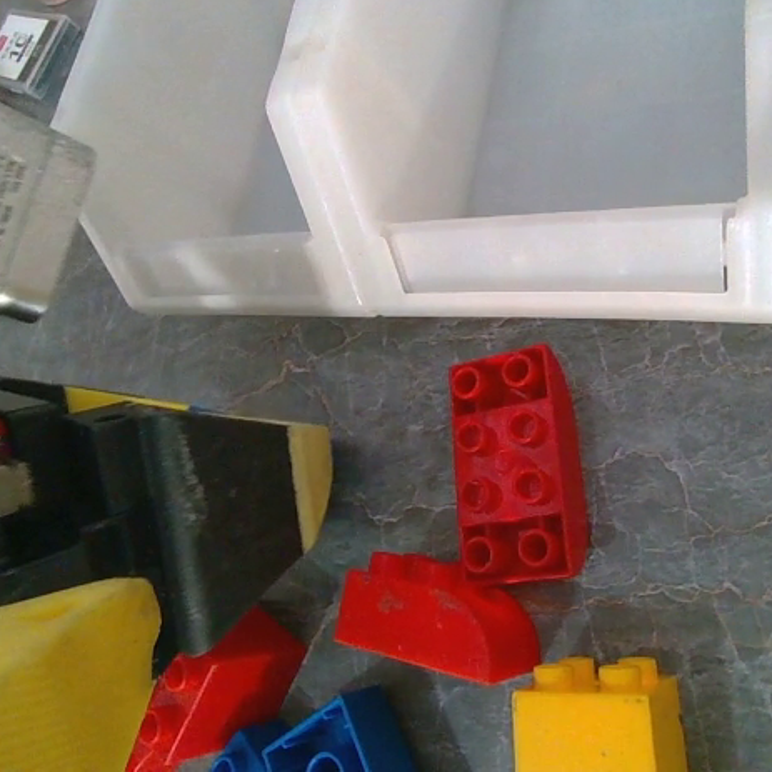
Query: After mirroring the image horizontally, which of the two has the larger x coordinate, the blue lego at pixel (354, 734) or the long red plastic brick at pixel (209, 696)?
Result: The long red plastic brick.
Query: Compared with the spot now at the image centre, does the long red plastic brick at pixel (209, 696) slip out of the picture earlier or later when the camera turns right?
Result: Earlier.
